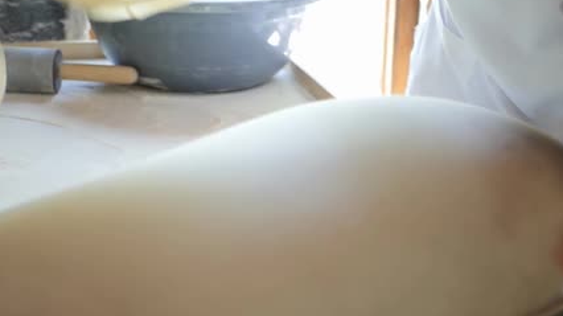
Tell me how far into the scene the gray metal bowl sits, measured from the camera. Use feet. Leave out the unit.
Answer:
5.0
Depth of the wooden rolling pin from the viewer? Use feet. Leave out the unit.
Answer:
5.2
